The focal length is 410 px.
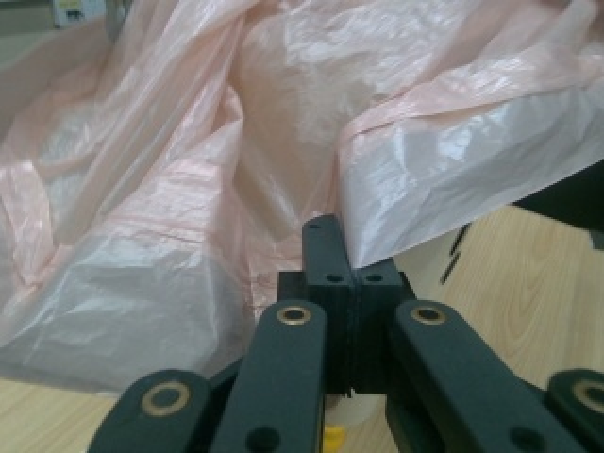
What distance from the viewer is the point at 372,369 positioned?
8.4cm

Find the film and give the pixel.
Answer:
(180, 189)

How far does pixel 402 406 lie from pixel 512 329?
16.70 inches

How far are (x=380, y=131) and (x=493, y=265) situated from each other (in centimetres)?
48.0

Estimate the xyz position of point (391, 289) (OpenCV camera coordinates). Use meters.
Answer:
(0.018, 0.013, 0.082)

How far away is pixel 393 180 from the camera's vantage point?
9.4cm

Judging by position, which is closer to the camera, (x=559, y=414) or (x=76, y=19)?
(x=559, y=414)

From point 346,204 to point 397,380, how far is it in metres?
0.040

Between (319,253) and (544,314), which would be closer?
(319,253)

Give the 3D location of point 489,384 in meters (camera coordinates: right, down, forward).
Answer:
(0.025, 0.021, 0.055)

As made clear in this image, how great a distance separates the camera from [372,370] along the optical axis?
0.277 ft

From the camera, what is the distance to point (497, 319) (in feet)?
1.465

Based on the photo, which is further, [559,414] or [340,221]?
[340,221]

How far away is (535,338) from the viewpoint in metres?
0.431

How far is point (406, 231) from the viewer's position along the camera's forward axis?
0.304 feet

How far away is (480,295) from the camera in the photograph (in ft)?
1.555

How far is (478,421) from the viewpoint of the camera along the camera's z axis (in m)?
0.049
